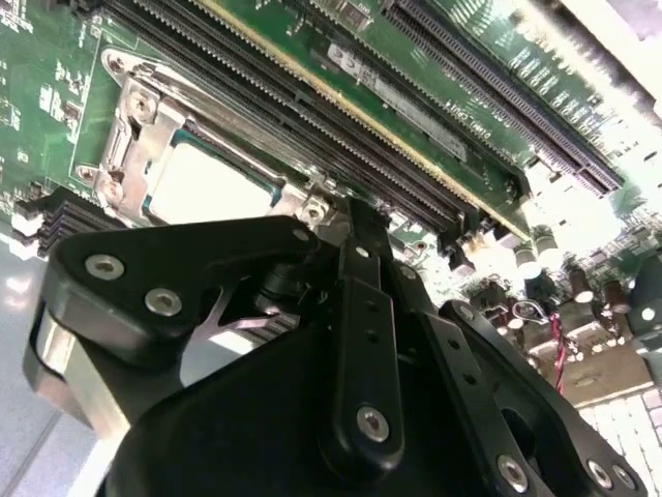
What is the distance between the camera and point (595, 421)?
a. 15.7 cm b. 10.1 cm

a.

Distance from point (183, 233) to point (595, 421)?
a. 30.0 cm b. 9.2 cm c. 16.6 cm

c.

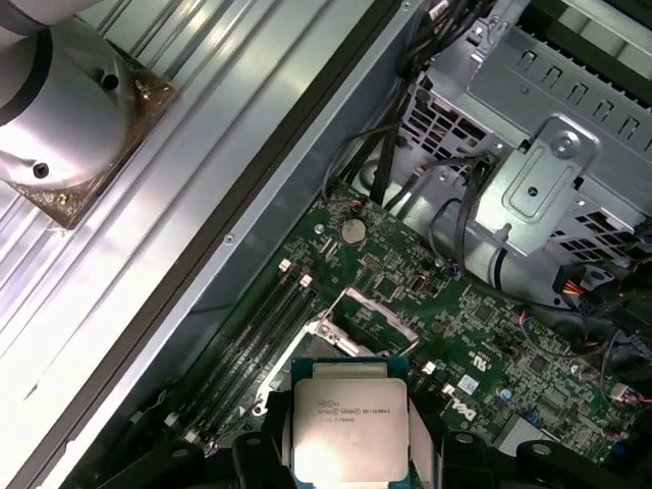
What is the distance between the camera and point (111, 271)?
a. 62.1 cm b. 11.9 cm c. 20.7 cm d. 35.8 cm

d.

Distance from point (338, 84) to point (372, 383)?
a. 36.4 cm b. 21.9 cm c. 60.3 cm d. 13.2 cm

d.

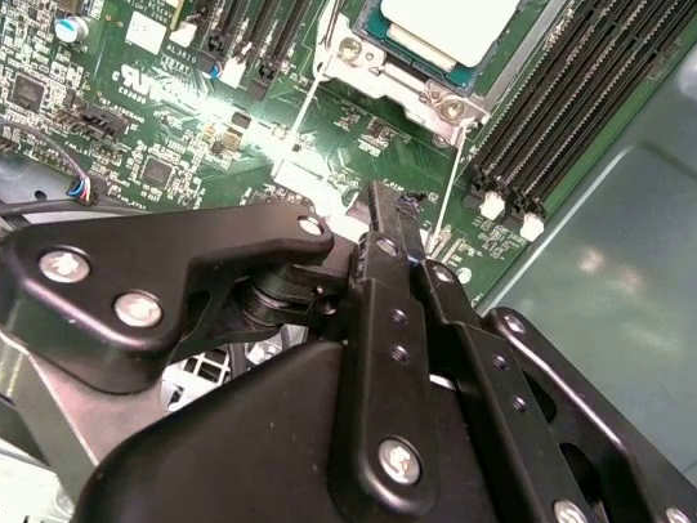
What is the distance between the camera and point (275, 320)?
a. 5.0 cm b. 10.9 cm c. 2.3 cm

b.

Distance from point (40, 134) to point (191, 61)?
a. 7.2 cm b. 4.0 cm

a.

